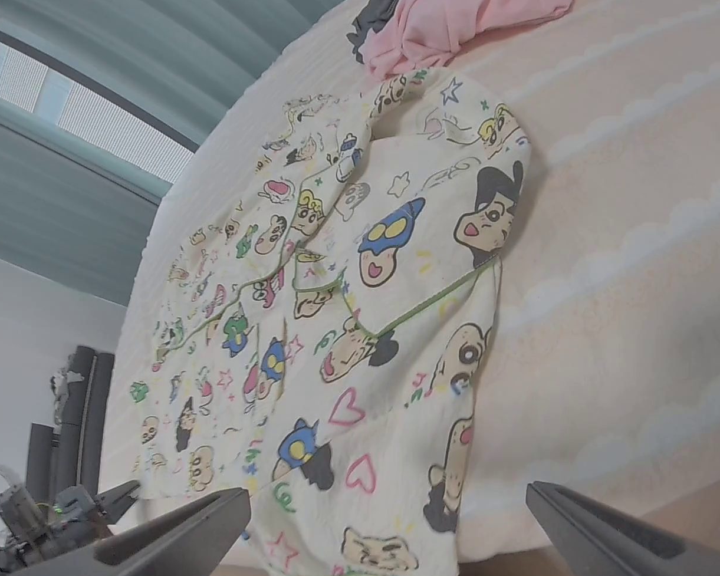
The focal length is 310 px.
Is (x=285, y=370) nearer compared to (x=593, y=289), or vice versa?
(x=593, y=289)

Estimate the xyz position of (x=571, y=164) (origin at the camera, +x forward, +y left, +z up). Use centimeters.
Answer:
(15.0, -11.9, 7.5)

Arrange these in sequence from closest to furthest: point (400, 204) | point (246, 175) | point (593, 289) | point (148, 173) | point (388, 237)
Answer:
point (593, 289), point (388, 237), point (400, 204), point (246, 175), point (148, 173)

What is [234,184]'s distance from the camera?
1.805 feet

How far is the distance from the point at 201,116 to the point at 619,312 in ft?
6.119

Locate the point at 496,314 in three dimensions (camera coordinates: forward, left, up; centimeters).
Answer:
(14.4, -6.8, -1.2)

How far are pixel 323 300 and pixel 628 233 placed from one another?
0.640 feet

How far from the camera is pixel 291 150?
1.269 ft

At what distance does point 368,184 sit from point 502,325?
17.4cm

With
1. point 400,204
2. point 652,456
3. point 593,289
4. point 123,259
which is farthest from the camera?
point 123,259

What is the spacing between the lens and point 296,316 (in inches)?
9.56

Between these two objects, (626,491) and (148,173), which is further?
(148,173)

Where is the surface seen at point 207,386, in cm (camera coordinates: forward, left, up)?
(29.8, 16.5, -10.0)

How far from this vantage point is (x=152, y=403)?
0.415 m

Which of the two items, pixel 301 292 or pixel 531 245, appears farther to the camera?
pixel 301 292

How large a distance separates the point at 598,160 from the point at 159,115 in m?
1.954

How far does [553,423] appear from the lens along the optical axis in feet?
0.347

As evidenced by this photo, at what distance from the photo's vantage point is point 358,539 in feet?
0.428

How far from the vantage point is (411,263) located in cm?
16.0

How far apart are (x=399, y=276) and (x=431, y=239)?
2.6 cm

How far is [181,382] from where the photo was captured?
0.354 m

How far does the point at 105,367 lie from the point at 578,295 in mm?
2752

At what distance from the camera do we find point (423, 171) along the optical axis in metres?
0.224
